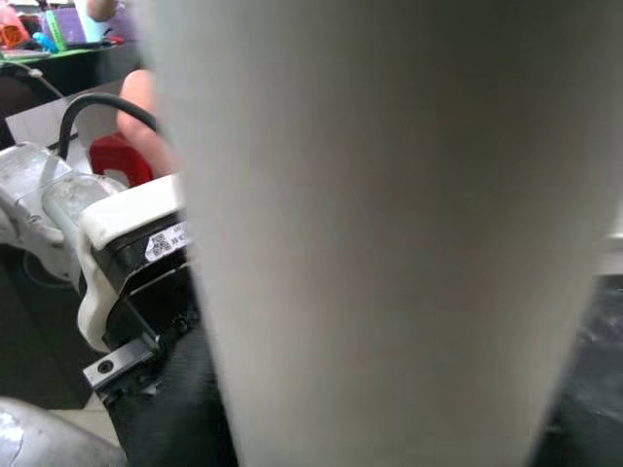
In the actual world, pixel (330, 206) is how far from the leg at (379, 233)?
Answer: About 7 mm.
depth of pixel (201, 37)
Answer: Close to 42 mm.
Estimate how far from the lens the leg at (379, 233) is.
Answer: 48 mm, roughly.
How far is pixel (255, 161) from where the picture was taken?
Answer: Its depth is about 47 mm.
